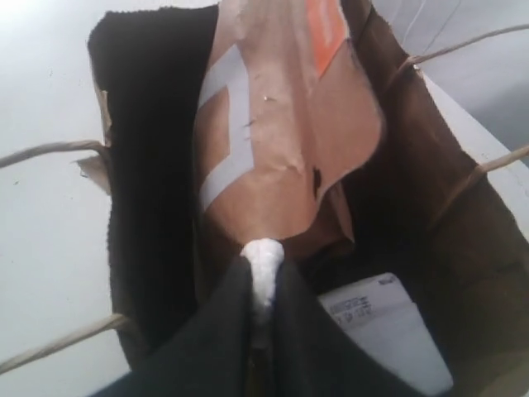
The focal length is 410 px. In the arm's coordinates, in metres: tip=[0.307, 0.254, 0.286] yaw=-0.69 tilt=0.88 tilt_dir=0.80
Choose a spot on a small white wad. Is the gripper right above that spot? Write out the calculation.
Small white wad: pixel (263, 259)
Going straight down, the gripper lands at: (224, 371)
Offset right in the picture ≈ -0.001 m
Offset up in the picture ≈ 0.004 m
Picture right, in the arm's axes = (cos(yaw), sin(yaw)) = (cos(-0.69), sin(-0.69)) = (0.771, -0.637)
Picture up, in the arm's axes = (-sin(yaw), cos(yaw)) = (0.637, 0.771)
Move = offset right × picture right + offset up × picture up = -0.001 × (0.771, -0.637) + 0.004 × (0.637, 0.771) = (0.002, 0.004) m
Target = tip + move = (0.307, 0.254) + (0.002, 0.004) = (0.309, 0.258) m
Distance to move = √(0.002² + 0.004²) = 0.004 m
Lined up (within 0.02 m)? 0.004 < 0.02, so yes
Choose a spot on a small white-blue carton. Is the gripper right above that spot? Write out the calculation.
Small white-blue carton: pixel (380, 327)
Going straight down, the gripper lands at: (224, 371)
Offset right in the picture ≈ 0.043 m
Offset up in the picture ≈ -0.006 m (as if seen from straight overhead; perspective puts the point's pixel above the landing spot)
Picture right, in the arm's axes = (cos(yaw), sin(yaw)) = (cos(-0.69), sin(-0.69)) = (0.771, -0.637)
Picture up, in the arm's axes = (-sin(yaw), cos(yaw)) = (0.637, 0.771)
Move = offset right × picture right + offset up × picture up = 0.043 × (0.771, -0.637) + (-0.006) × (0.637, 0.771) = (0.029, -0.032) m
Target = tip + move = (0.307, 0.254) + (0.029, -0.032) = (0.336, 0.222) m
Distance to move = √(0.029² + (-0.032)²) = 0.043 m
Lined up (within 0.02 m)? 0.043 ≥ 0.02, so no
